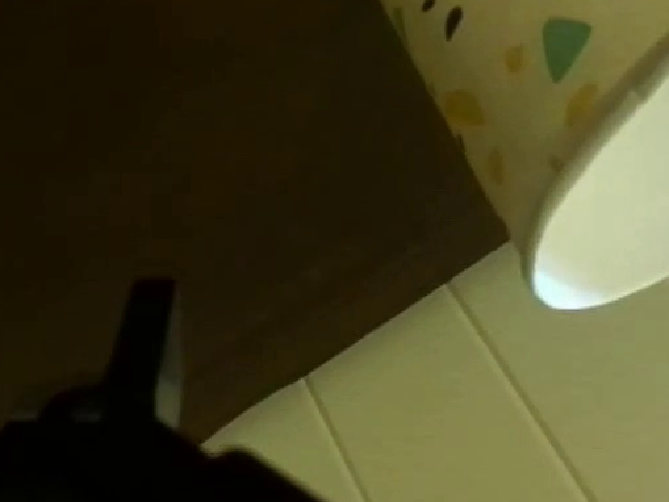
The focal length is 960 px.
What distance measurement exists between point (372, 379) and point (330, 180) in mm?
138

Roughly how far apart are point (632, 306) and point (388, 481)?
13.0cm

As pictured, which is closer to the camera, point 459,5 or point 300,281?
point 459,5

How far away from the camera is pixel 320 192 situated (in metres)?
0.349

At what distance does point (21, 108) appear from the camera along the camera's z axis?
261 mm

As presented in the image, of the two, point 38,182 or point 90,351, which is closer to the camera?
point 38,182

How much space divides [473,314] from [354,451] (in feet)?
0.270

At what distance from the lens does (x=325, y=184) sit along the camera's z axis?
34.7 cm

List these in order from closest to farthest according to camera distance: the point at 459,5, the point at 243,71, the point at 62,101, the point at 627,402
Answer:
1. the point at 459,5
2. the point at 62,101
3. the point at 243,71
4. the point at 627,402

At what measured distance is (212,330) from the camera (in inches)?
15.33

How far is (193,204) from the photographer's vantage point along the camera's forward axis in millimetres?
324

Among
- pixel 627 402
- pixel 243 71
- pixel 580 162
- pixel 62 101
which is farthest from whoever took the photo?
pixel 627 402

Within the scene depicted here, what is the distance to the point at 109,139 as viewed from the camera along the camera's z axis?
0.935 ft

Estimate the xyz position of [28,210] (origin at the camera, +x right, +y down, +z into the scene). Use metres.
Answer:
(-0.095, -0.012, 0.292)

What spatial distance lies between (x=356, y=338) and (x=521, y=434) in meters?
0.082

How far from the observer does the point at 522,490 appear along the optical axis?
16.19 inches

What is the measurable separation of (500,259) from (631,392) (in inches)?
3.22

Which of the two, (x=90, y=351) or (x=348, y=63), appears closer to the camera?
(x=348, y=63)

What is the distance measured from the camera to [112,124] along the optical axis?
281mm

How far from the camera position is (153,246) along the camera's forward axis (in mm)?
332

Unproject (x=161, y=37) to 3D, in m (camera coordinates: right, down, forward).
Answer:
(-0.049, -0.060, 0.264)

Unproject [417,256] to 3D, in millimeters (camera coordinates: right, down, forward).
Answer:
(35, 2, 414)

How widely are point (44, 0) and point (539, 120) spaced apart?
126 millimetres
